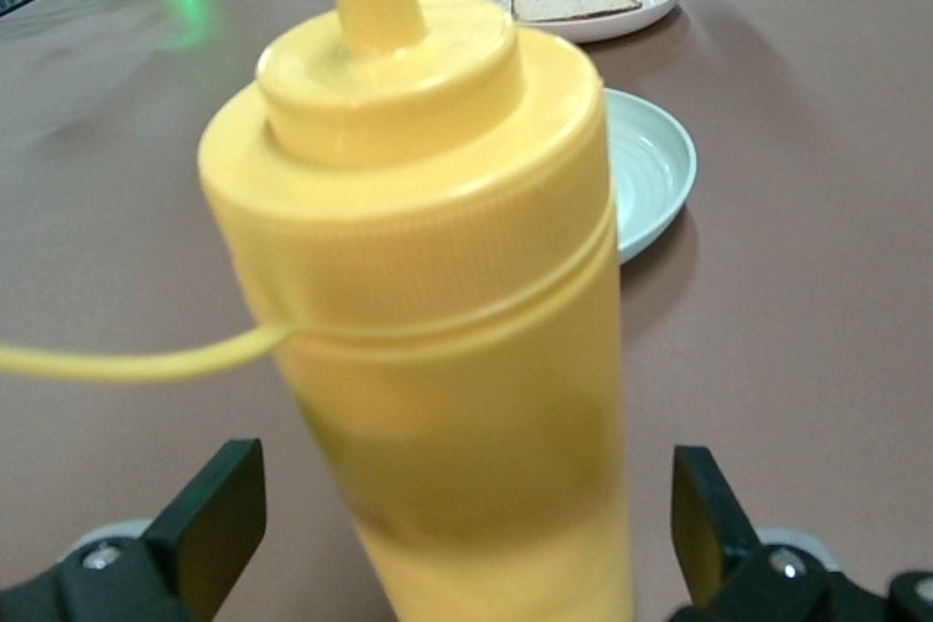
- How should the jaws travel relative to themselves to get to the yellow squeeze bottle at <406, 178>? (Unit: mm)
- To get to the yellow squeeze bottle at <406, 178>: 4 mm left, 72 mm up and 70 mm back.
